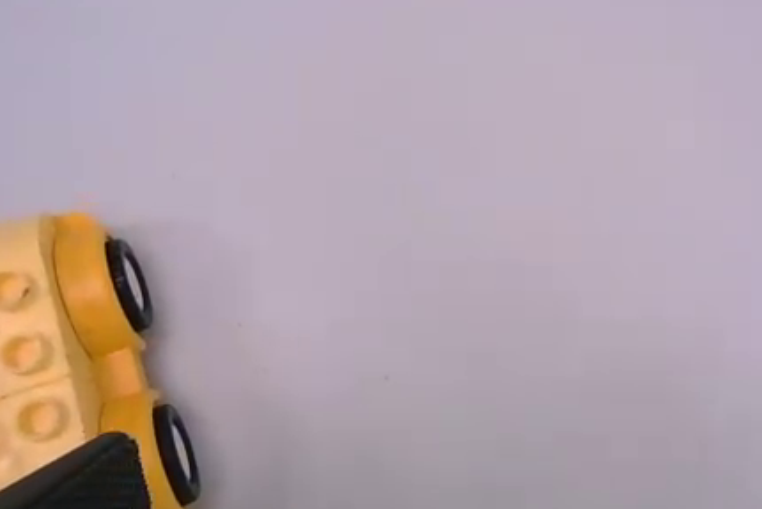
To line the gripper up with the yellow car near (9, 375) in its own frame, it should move 10.6 centimeters to the left and 2.9 centimeters down.
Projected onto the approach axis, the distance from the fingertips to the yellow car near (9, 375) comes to 5.5 centimeters.
